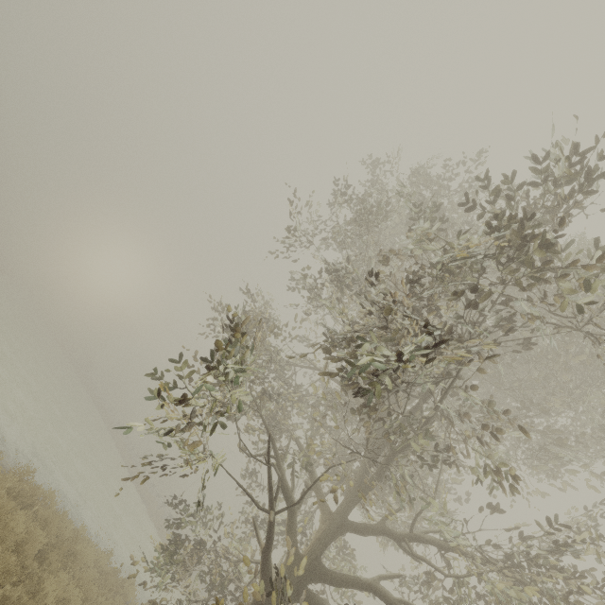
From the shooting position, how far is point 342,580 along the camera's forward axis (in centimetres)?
592

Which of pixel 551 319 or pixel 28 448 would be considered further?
pixel 28 448

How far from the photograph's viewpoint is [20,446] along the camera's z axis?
1170 centimetres

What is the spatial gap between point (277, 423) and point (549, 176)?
10.2 metres

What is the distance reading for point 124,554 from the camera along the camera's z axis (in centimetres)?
1492

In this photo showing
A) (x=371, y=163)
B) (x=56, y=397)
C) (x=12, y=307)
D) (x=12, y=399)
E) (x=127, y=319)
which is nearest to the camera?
(x=371, y=163)

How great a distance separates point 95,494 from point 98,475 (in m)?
5.31

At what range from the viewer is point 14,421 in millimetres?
13195

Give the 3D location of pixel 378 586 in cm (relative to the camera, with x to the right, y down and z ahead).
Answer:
(145, 541, 576)

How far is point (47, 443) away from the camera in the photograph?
15.5 m

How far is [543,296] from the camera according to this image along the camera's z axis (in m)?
3.86

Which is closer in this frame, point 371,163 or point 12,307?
point 371,163

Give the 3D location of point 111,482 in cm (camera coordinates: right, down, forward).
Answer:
(-1531, 1440, 2419)

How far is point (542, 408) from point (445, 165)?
7041 mm

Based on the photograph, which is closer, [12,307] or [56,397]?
[56,397]

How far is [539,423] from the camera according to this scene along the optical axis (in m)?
9.59

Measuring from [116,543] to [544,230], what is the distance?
21.0 meters

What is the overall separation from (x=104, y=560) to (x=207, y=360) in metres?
10.9

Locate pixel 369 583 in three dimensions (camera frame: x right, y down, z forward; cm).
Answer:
(128, 542, 583)

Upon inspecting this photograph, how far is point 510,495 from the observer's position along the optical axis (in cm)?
786

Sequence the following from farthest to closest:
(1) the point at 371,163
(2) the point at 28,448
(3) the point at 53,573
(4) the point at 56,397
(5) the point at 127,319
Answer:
(5) the point at 127,319 > (4) the point at 56,397 > (2) the point at 28,448 > (1) the point at 371,163 > (3) the point at 53,573

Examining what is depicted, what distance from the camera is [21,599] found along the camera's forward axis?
5617 mm
